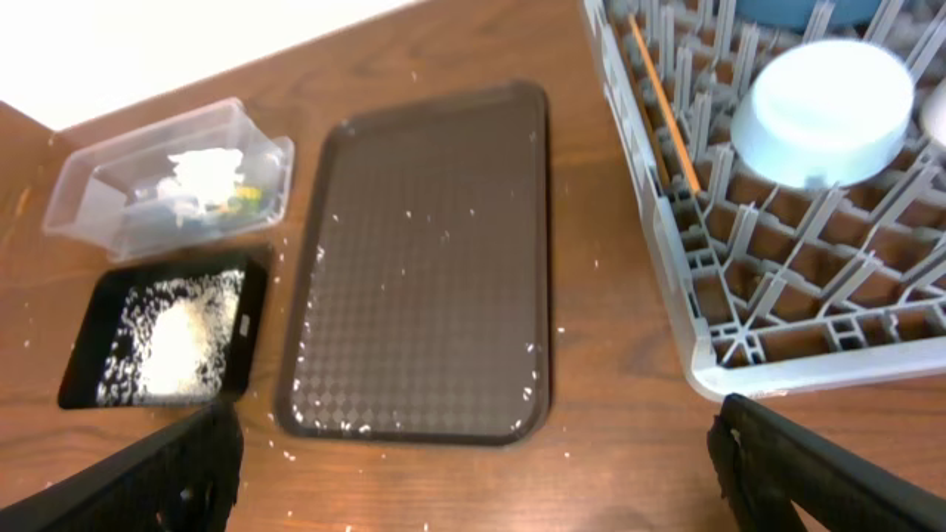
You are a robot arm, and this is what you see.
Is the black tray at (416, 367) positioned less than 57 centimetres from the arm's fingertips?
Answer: Yes.
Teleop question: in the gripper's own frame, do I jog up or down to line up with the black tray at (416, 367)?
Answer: Down.
